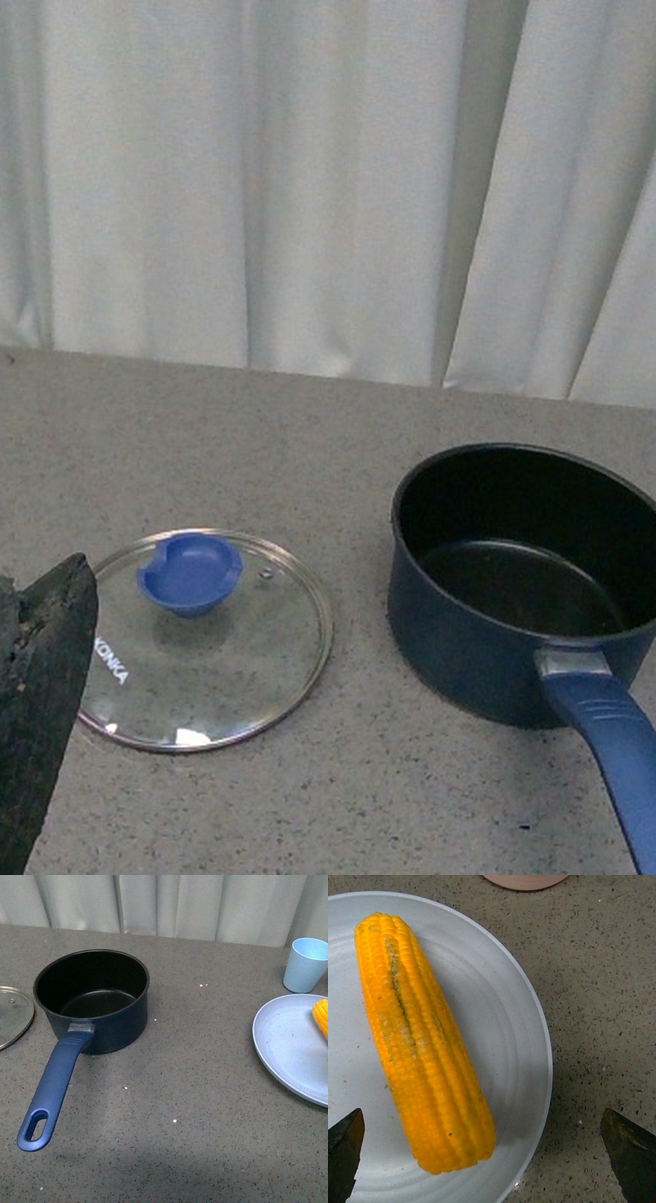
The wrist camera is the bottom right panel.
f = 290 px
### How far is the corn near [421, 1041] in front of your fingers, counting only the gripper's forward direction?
5.3cm.

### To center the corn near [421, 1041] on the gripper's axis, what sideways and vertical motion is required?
2.4cm left and 0.2cm up.

